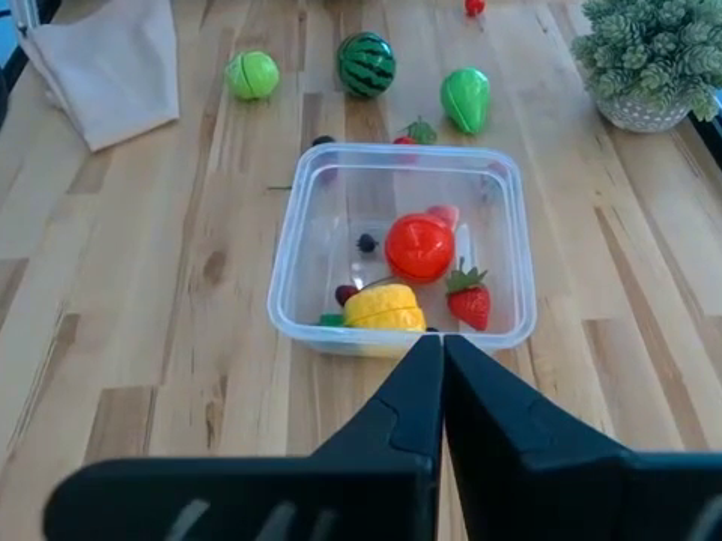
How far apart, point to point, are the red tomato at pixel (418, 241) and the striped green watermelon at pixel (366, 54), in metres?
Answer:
About 0.228 metres apart.
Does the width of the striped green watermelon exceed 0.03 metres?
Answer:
Yep.
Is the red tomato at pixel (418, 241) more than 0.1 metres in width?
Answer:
Nope.
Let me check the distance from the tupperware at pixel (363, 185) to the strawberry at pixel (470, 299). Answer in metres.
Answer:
Approximately 0.134 metres.
